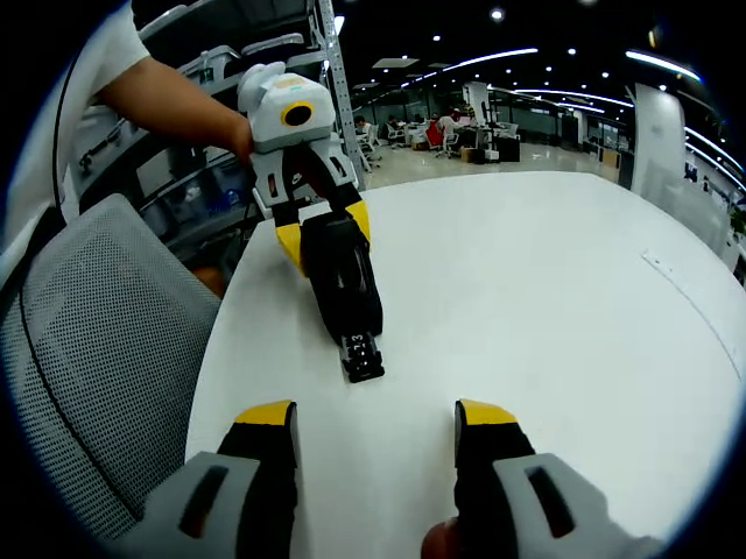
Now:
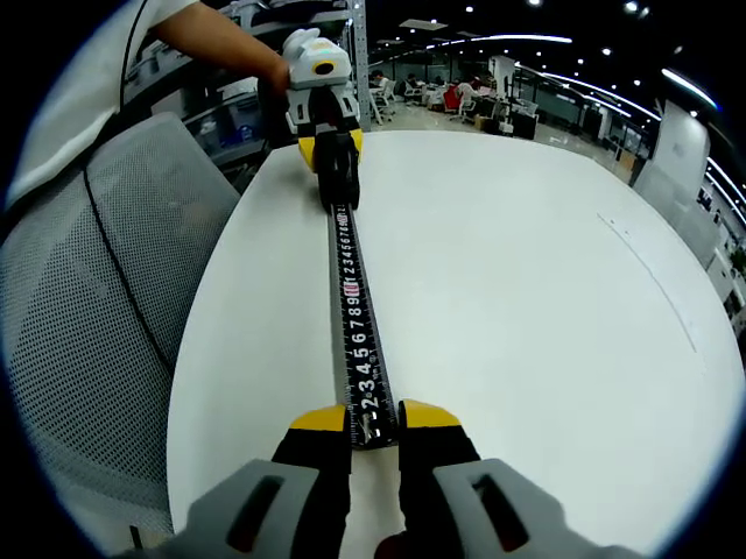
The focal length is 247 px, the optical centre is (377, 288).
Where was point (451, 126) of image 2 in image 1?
[438, 163]
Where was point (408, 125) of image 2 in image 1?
[397, 169]
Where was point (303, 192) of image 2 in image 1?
[298, 297]
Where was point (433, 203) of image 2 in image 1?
[479, 300]
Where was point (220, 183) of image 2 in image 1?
[191, 286]
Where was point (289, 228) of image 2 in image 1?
[286, 370]
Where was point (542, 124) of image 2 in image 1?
[523, 142]
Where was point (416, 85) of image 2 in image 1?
[398, 126]
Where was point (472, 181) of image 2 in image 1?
[511, 248]
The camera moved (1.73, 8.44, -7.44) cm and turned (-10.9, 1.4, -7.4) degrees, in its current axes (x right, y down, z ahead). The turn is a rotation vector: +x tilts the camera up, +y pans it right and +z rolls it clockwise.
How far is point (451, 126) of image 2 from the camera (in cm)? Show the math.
Match in image 1: (438, 163)
Lens distortion: too large to triangulate
Depth by eye ≈ 331.1 cm
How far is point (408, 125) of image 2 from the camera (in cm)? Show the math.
Match in image 1: (397, 169)
Lens distortion: too large to triangulate
Depth by eye ≈ 324.9 cm
